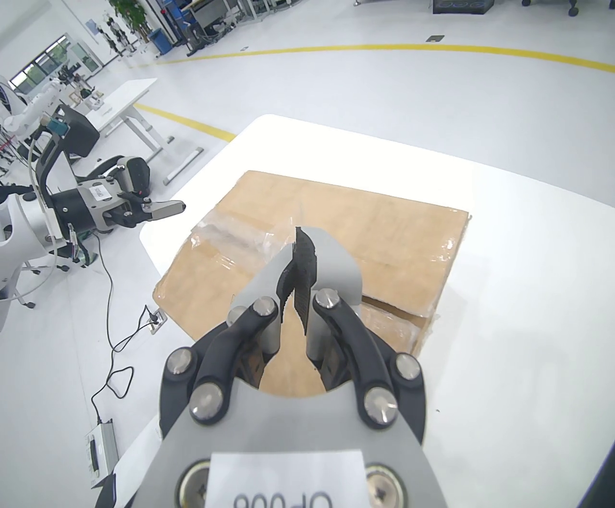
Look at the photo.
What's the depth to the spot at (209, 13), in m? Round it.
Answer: 3.88
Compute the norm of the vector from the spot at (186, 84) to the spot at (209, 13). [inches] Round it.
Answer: 73
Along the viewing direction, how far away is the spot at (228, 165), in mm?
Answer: 717
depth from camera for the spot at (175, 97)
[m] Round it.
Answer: 3.21
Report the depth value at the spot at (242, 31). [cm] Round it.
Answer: 383
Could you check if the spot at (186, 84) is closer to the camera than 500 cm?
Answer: Yes.
